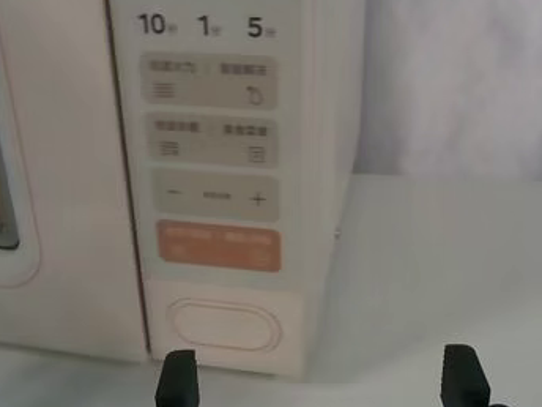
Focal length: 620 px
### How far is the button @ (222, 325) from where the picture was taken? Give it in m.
0.31 metres

